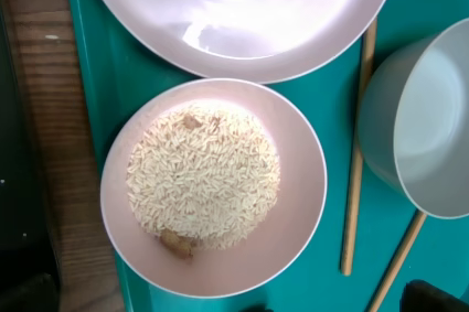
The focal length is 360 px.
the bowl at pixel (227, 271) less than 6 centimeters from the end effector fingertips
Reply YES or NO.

NO

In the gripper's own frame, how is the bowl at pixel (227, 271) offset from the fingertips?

0.1 centimeters left, then 7.7 centimeters down, then 9.3 centimeters forward

